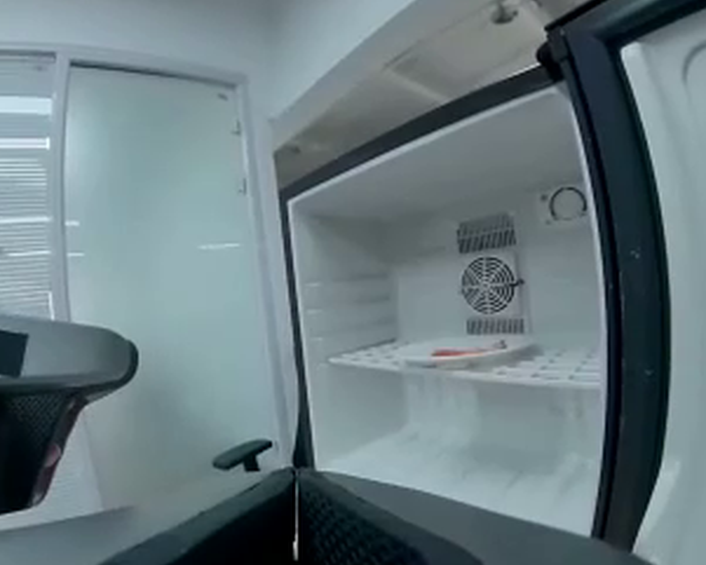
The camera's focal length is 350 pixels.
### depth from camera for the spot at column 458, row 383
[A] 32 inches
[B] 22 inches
[B] 22 inches

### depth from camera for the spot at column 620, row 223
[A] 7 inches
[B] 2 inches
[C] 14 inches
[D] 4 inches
[A] 7 inches

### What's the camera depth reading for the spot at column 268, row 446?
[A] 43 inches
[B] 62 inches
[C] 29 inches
[A] 43 inches

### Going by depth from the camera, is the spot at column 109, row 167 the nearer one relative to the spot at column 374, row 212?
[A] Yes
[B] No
[B] No

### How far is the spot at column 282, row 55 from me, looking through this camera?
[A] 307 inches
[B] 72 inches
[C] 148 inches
[B] 72 inches

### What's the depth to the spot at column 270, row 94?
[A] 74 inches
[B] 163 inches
[A] 74 inches

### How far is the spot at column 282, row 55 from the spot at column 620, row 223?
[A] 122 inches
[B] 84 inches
[B] 84 inches

